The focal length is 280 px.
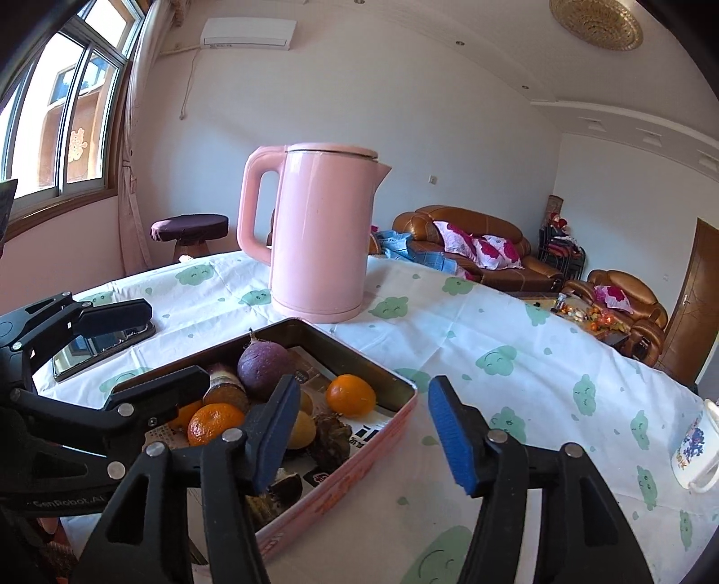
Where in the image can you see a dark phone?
(103,345)

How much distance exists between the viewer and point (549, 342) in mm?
326

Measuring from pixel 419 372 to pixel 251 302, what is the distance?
25.1 centimetres

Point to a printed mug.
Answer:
(694, 449)

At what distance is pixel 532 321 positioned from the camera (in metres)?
0.35

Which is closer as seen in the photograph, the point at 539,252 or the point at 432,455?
the point at 432,455

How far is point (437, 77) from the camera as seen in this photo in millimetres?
2085

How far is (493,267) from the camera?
2.40 m

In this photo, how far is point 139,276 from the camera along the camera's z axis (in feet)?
1.09

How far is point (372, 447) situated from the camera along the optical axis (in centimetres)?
15.6

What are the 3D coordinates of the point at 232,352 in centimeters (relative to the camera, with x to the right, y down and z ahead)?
(-11.4, 3.8, 22.1)

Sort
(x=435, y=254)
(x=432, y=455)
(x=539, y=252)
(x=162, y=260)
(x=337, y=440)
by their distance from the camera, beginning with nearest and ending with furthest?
(x=337, y=440), (x=432, y=455), (x=435, y=254), (x=162, y=260), (x=539, y=252)

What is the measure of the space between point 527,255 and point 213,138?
3.76m

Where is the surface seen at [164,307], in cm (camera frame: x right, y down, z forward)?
(-28.1, -0.3, 31.9)

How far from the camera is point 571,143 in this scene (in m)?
2.89

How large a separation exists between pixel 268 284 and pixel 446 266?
50.45 inches

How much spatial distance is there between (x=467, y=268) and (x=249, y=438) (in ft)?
7.18

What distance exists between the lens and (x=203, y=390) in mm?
115

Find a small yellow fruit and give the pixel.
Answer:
[302,429]

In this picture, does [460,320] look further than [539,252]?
No
